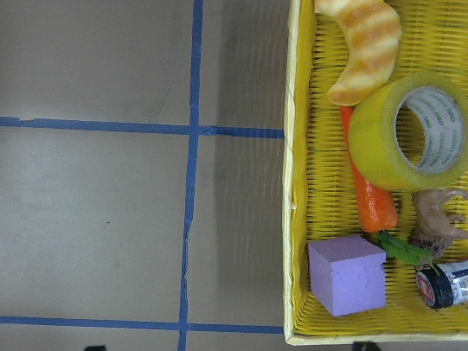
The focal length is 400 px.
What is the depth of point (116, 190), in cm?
45.3
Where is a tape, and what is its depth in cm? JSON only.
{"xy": [440, 105], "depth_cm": 39.1}
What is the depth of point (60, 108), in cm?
43.2
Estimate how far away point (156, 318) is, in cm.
49.2
